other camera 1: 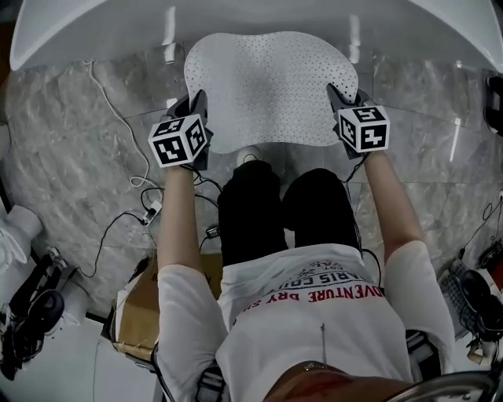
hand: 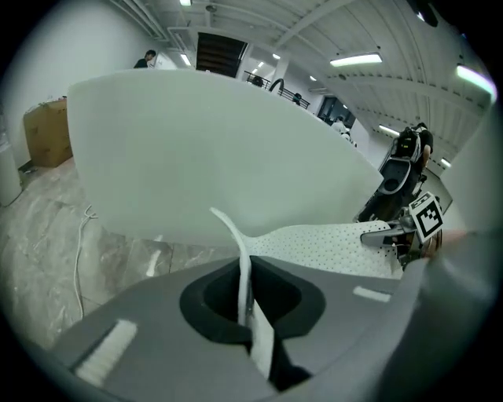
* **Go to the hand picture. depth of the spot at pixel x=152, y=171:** 10 inches
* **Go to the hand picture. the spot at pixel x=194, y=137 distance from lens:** 10 inches
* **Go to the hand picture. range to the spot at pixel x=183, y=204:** 14 inches
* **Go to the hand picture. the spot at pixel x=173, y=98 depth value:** 7 inches
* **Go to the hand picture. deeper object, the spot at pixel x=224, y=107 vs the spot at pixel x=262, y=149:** the spot at pixel x=262, y=149
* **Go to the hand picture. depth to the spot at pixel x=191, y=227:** 16 inches
